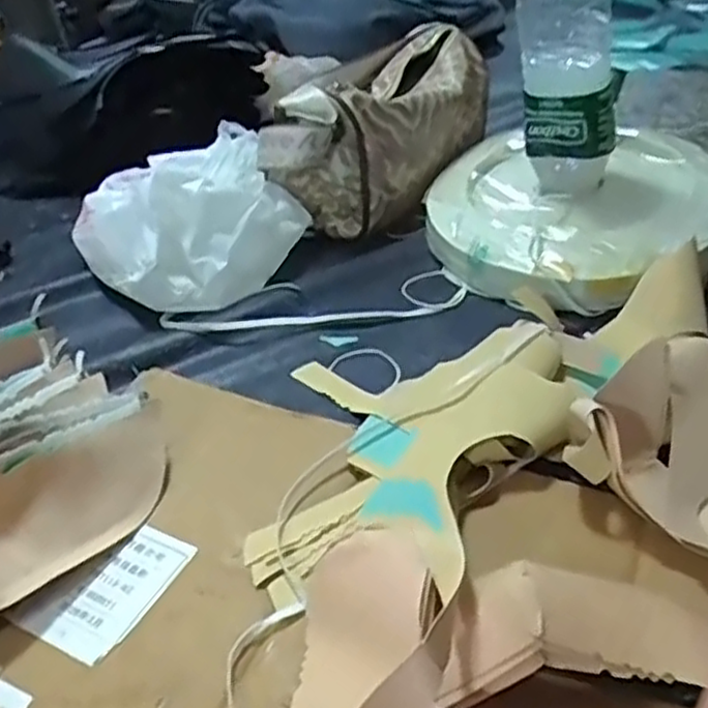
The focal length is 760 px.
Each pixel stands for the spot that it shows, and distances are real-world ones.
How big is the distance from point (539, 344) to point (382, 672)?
249mm

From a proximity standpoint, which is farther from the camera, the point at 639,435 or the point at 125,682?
the point at 639,435

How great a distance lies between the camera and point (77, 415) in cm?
45.0

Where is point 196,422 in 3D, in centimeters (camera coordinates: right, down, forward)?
(-10.3, 4.5, 49.6)

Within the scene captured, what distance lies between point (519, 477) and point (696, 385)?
0.115 m

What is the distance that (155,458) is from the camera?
0.462 meters

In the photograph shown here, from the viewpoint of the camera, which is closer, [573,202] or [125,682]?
[125,682]

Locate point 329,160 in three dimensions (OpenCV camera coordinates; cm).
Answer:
(-2.0, -16.2, 63.4)

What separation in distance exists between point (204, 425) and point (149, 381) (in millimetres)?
61

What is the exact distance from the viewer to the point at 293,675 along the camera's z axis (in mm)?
360

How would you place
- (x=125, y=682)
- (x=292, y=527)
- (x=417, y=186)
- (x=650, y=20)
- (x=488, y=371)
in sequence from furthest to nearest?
(x=650, y=20)
(x=417, y=186)
(x=488, y=371)
(x=292, y=527)
(x=125, y=682)

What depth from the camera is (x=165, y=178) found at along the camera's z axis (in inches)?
22.49

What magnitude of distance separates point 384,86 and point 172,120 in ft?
0.849

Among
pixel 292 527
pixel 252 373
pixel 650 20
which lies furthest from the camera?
pixel 650 20

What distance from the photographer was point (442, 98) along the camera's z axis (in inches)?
26.15

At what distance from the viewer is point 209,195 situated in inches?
22.61

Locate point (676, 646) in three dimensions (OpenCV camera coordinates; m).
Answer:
(0.145, 0.131, 0.340)

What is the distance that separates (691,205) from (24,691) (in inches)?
21.61

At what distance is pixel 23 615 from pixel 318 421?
0.664 ft

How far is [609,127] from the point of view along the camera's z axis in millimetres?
563

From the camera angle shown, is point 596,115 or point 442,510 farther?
point 596,115

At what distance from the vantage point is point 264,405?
51.0cm

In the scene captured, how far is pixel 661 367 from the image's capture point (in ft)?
1.422
